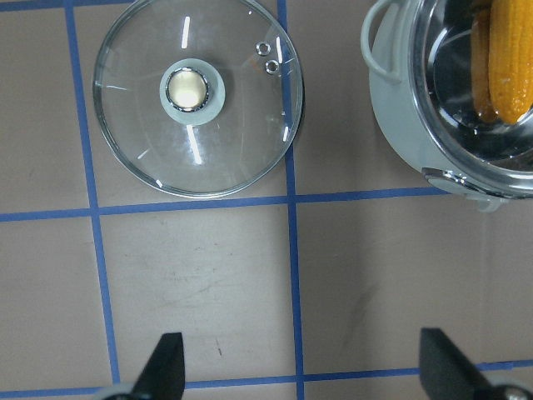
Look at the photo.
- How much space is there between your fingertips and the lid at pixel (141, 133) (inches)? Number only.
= 14.2
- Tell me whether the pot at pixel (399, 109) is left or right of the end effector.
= right
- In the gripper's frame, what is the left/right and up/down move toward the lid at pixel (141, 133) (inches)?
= 6.4 left / 4.1 up
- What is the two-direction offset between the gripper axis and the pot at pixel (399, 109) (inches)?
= 4.3 right / 4.8 up
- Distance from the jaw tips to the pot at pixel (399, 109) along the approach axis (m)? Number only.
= 0.211
